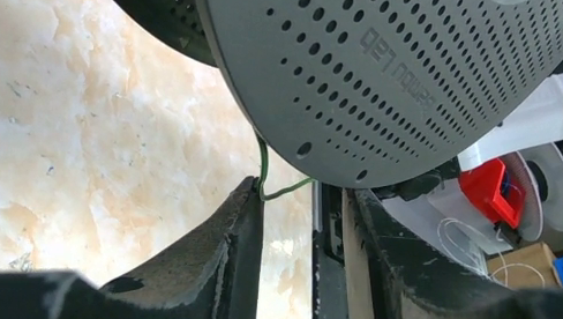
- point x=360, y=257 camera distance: 102 millimeters
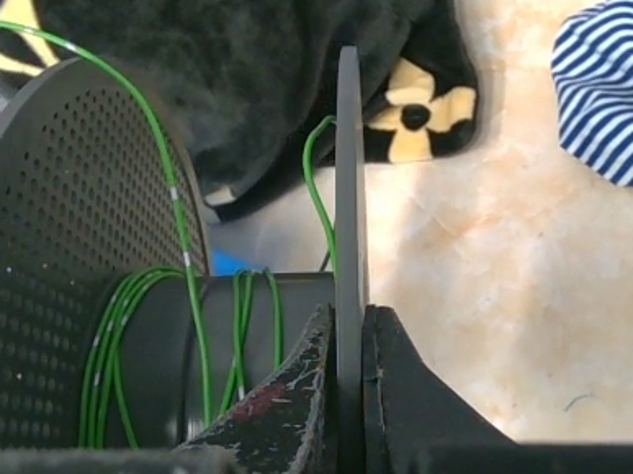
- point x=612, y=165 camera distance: 414 millimeters
